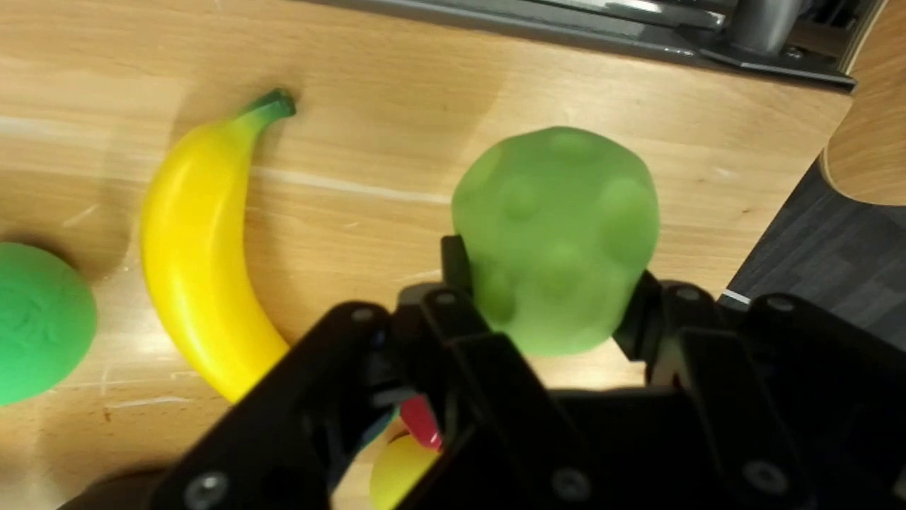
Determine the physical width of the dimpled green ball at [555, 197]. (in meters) Roughly 0.051m.
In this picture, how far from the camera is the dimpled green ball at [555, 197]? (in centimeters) Its depth is about 13.3cm.
